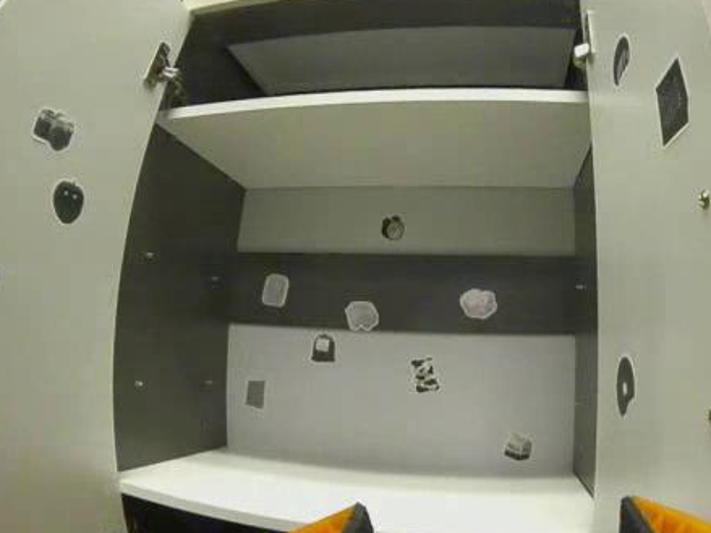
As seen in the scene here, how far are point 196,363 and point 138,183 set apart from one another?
0.29 meters

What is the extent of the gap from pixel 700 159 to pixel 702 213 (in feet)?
0.09

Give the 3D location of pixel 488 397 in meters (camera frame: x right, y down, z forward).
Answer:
(0.175, 0.205, 0.672)

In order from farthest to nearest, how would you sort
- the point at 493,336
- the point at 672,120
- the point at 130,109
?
1. the point at 493,336
2. the point at 130,109
3. the point at 672,120

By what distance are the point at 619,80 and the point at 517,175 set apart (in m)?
0.36

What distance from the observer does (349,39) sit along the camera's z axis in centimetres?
62.4

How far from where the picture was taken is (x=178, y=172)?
0.63 meters

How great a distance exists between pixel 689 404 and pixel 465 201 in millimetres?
589

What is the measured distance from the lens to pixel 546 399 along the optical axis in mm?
651

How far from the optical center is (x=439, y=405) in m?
0.69

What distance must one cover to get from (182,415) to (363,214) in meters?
0.42

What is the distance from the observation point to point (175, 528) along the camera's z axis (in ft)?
1.83

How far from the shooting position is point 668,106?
221mm

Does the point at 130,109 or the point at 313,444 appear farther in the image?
the point at 313,444

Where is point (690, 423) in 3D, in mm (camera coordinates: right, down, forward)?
(140, 80, 180)

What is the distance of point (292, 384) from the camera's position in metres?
0.74

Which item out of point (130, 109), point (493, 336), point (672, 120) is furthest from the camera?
point (493, 336)

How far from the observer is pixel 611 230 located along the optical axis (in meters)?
0.35

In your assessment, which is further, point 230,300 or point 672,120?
point 230,300

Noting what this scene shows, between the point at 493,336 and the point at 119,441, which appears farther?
the point at 493,336

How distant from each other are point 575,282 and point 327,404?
405 mm

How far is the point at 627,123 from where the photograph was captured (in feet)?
1.00

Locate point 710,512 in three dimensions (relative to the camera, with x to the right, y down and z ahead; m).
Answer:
(0.129, 0.111, 0.144)
